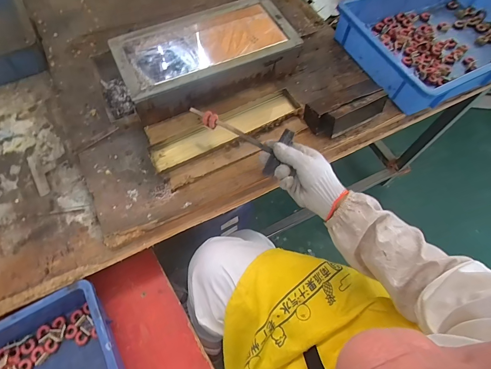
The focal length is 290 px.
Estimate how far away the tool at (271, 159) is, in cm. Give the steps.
Edge pixels: (189, 109), (295, 133)
True size across the view ≈ 18.1 cm
Size in pixels = √((295 − 189)² + (133 − 109)²) = 109 px
Depth = focal length × true size / size in pixels = 290 × 18.1 / 109 = 48.2 cm
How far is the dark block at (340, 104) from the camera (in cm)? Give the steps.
Edge pixels: (308, 126), (384, 92)
True size across the view ≈ 15.8 cm
Size in pixels = √((384 − 308)² + (126 − 92)²) = 83 px
Depth = focal length × true size / size in pixels = 290 × 15.8 / 83 = 55.2 cm
